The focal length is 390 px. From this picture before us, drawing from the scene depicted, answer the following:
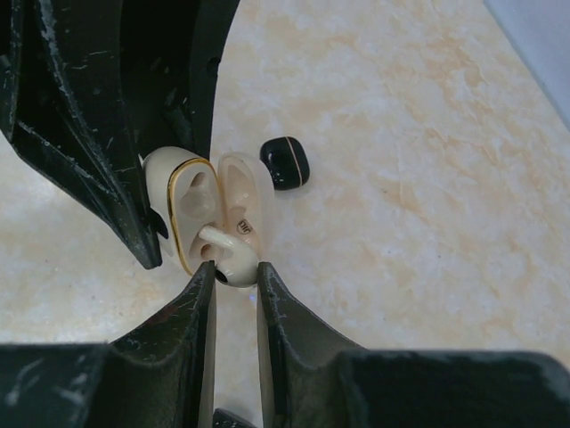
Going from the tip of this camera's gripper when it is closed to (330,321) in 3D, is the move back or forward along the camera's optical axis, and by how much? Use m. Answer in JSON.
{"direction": "forward", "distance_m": 0.218}

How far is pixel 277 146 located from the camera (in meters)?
0.379

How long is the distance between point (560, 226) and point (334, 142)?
10.74 inches

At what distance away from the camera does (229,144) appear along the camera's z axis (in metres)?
0.392

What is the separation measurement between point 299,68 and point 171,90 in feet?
1.041

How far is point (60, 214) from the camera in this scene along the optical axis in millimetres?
334

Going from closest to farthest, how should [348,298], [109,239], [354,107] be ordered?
[109,239], [348,298], [354,107]

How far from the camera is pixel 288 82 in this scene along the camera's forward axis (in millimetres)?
428

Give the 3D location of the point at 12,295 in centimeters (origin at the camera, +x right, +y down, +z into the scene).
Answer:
(-23.3, 7.0, 30.7)

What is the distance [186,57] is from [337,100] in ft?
1.058

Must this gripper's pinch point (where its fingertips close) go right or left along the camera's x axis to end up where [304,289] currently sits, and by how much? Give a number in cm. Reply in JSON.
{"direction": "right", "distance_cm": 3.5}

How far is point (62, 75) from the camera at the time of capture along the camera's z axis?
10.0 centimetres

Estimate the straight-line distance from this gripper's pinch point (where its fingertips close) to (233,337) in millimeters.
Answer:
214

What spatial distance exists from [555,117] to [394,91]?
211 millimetres

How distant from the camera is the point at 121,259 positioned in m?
0.336

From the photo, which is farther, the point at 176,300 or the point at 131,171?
the point at 131,171

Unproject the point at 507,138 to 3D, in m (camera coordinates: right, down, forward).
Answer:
(0.259, -0.088, 0.474)

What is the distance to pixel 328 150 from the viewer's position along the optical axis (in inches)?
16.36

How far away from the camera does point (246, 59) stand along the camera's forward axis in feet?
1.392

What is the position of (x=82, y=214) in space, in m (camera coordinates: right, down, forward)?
(-0.187, 0.000, 0.339)

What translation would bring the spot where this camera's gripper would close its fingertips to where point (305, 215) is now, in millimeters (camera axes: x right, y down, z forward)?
(37, -20, 241)

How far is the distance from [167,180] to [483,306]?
37.9 centimetres

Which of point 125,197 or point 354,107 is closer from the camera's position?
point 125,197

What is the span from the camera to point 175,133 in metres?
0.158

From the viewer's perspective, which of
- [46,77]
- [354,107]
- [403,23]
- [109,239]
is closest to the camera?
[46,77]

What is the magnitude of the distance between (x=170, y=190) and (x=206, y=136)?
36 millimetres

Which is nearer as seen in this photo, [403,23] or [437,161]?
[437,161]
